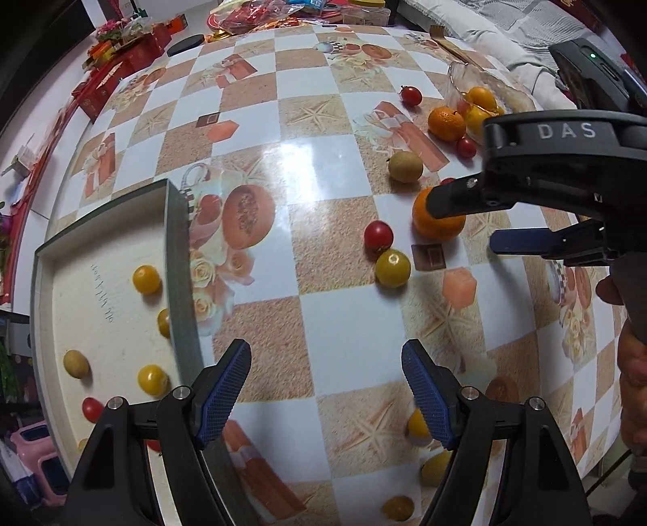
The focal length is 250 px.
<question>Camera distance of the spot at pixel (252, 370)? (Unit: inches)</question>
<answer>5.9in</answer>
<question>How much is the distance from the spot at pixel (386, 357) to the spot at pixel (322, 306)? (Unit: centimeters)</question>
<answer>5.3cm</answer>
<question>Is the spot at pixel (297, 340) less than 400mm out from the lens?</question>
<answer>yes</answer>
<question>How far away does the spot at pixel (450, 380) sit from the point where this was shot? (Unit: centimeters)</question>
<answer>8.0cm</answer>
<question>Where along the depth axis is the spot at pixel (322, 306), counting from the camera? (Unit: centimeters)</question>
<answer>15.9cm</answer>
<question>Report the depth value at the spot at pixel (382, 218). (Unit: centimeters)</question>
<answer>17.4cm</answer>
